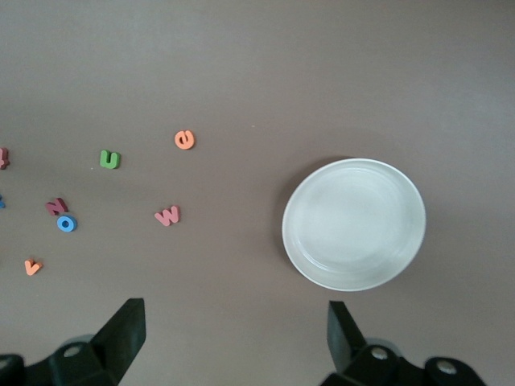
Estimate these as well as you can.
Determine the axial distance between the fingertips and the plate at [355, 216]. 28.6 centimetres
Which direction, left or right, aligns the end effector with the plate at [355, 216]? right
